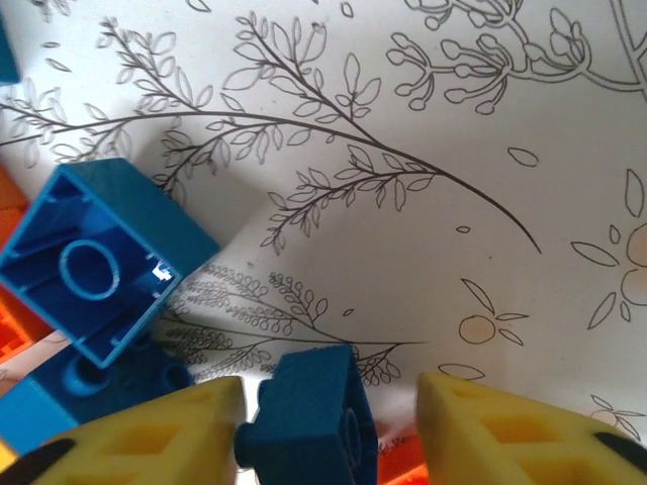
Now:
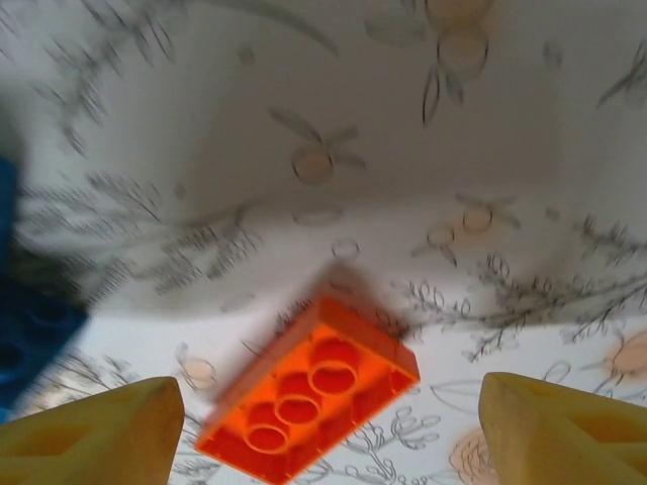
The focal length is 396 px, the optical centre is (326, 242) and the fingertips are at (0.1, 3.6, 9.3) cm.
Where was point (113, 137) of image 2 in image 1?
[313, 250]
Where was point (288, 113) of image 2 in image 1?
[476, 287]
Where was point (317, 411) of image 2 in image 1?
out of view
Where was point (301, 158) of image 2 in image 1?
[471, 321]
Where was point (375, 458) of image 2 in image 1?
out of view
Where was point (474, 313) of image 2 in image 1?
out of view
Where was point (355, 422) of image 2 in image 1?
out of view
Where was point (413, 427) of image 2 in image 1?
out of view
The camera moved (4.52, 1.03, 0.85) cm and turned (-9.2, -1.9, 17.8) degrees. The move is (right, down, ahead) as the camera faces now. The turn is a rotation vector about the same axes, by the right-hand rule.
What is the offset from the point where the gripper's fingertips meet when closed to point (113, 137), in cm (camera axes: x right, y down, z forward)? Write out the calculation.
In image 1: (313, 250)
Lens distortion: small
With the camera's turn undone = (313, 250) rotated by (9.2, 1.9, -17.8) degrees = (319, 189)
Disparity in x = 319 − 113 = 206 px
Pixels from centre = 319 − 326 = -7 px
Depth = (focal length × move right − pixels from centre × move ahead) ÷ disparity = (396 × 4.52 − (-7) × 0.85) ÷ 206 = (1789.92 − (-5.95)) ÷ 206 = 1795.87 ÷ 206 = 8.7 cm
Right of the camera = (x − centre x) × depth ÷ focal length = (113 − 326) × 8.7 ÷ 396 = -4.7 cm
Down from the camera = (y − centre y) × depth ÷ focal length = (137 − 242) × 8.7 ÷ 396 = -2.3 cm
From the fingertips = (right, down, depth) − fingertips = (-4.7, -2.3, 8.7) − (0.1, 3.6, 9.3) = (-4.8, -5.9, -0.6) cm
Between the fingers? no
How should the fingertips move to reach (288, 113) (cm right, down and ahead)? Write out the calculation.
In image 1: (476, 287)
Lens distortion: small
With the camera's turn undone = (476, 287) rotated by (9.2, 1.9, -17.8) degrees = (489, 174)
Disparity in x = 489 − 288 = 201 px
Pixels from centre = 489 − 326 = 163 px
Depth = (focal length × move right − pixels from centre × move ahead) ÷ disparity = (396 × 4.52 − 163 × 0.85) ÷ 201 = (1789.92 − 138.55) ÷ 201 = 1651.37 ÷ 201 = 8.2 cm
Right of the camera = (x − centre x) × depth ÷ focal length = (288 − 326) × 8.2 ÷ 396 = -0.8 cm
Down from the camera = (y − centre y) × depth ÷ focal length = (113 − 242) × 8.2 ÷ 396 = -2.7 cm
From the fingertips = (right, down, depth) − fingertips = (-0.8, -2.7, 8.2) − (0.1, 3.6, 9.3) = (-0.9, -6.3, -1.1) cm
Between the fingers? no
